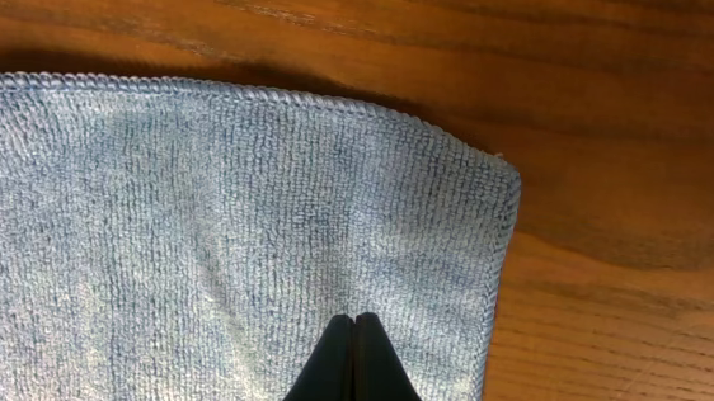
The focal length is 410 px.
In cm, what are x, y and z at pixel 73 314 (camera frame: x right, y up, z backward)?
(-9.5, -3.8, -13.6)

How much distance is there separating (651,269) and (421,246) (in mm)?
69

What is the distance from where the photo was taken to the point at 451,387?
0.133 metres

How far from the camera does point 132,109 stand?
116 millimetres

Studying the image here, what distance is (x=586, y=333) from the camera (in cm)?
12.9

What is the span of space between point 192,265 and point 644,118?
0.139 metres

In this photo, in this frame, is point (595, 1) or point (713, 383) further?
point (713, 383)

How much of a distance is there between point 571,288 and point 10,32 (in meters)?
0.184

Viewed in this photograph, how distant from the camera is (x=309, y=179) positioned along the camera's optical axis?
0.391 ft

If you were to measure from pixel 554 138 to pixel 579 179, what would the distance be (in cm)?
1.4

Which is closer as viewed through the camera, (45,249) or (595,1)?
(595,1)

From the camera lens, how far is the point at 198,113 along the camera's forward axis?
11.4cm

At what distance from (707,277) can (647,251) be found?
2.0cm

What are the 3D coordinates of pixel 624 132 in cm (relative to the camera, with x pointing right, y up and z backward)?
(7.4, 1.9, -11.4)

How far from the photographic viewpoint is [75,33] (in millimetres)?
117

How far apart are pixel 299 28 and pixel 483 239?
3.10 inches

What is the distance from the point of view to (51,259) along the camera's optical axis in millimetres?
131

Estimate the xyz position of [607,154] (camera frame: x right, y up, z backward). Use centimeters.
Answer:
(7.0, 1.3, -11.6)

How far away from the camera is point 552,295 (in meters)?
0.127

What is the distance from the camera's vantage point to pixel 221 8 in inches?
4.44
